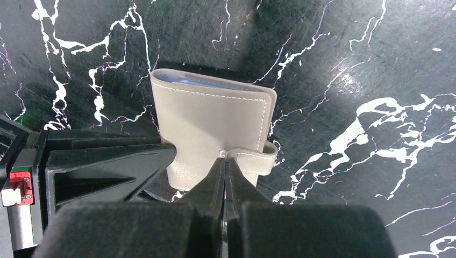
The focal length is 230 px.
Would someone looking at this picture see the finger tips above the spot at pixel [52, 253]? yes
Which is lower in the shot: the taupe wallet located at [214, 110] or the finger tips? the finger tips
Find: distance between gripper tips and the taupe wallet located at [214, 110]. 3.3 centimeters
